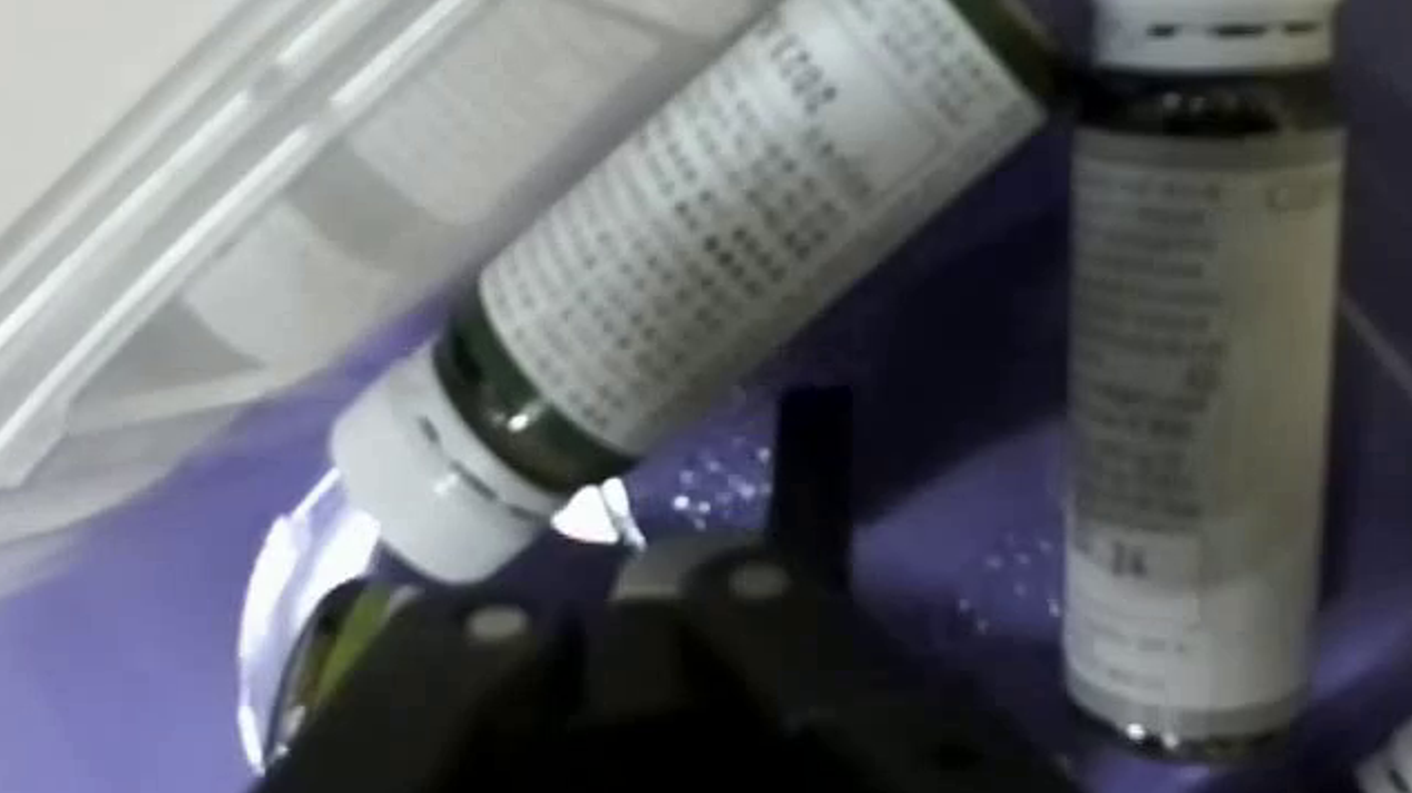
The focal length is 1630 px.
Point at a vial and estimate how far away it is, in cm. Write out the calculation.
Location: (1214, 136)
Edges: (1072, 324), (1335, 330)
Span in pixels = √((1335 - 1072)² + (330 - 324)²) = 263 px
True span ≈ 2.4 cm
Depth = focal length × true span / span in pixels = 1630 × 2.4 / 263 = 14.9 cm
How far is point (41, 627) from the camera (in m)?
0.187
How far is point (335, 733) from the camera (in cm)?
10.2
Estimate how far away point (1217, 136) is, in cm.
14.5
